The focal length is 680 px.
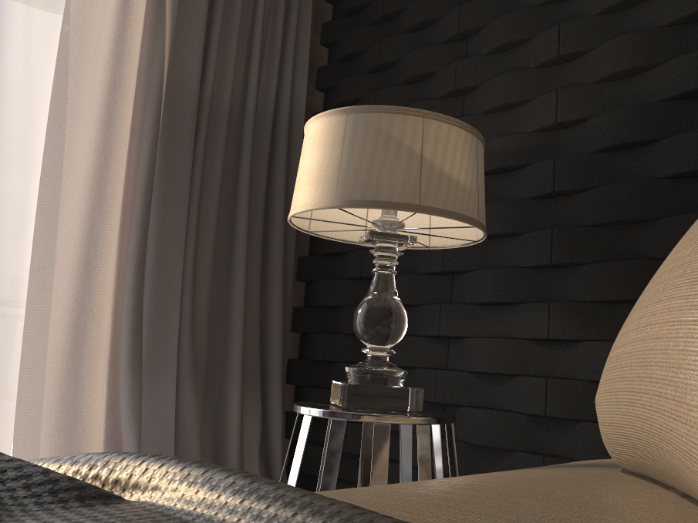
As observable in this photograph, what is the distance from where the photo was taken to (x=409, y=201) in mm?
1371

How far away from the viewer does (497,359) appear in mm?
1862

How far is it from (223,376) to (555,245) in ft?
4.22

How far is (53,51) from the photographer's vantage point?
7.24 feet

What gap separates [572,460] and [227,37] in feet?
6.48

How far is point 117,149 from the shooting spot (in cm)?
225

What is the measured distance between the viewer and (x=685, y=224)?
1497 millimetres

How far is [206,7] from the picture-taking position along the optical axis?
2525 mm

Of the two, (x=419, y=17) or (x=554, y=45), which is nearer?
(x=554, y=45)

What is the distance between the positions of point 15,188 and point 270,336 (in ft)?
3.25

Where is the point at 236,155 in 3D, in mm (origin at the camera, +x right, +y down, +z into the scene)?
(-432, -413, 2678)

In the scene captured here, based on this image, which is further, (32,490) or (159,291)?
(159,291)

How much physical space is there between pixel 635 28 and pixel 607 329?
0.80 m

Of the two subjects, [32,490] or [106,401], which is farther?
[106,401]

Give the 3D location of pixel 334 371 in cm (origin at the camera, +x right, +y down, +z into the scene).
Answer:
(-5, 40, 247)

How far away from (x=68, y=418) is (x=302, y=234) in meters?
1.14

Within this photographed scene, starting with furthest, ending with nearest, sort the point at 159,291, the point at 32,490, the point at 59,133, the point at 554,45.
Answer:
the point at 159,291
the point at 59,133
the point at 554,45
the point at 32,490

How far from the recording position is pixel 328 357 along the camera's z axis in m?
2.47

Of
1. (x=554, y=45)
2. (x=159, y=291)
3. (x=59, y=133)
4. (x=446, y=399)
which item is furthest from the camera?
(x=159, y=291)

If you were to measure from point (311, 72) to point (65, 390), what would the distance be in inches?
65.3

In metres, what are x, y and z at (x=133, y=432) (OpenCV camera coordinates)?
(-0.64, 0.51, 2.13)

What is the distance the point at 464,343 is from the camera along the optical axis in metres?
2.00

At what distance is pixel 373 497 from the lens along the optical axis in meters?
0.51
